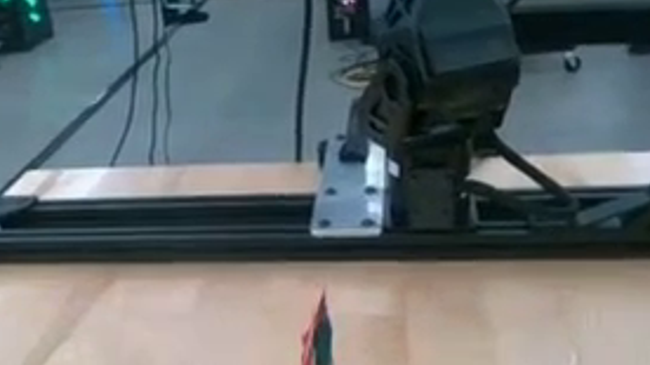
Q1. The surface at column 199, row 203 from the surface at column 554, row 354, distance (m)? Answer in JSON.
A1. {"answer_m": 0.29}

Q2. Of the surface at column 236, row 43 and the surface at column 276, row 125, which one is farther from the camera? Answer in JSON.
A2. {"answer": "surface at column 236, row 43"}

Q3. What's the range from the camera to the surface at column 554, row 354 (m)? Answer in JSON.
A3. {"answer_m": 0.43}

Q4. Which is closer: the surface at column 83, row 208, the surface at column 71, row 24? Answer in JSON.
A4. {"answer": "surface at column 83, row 208"}

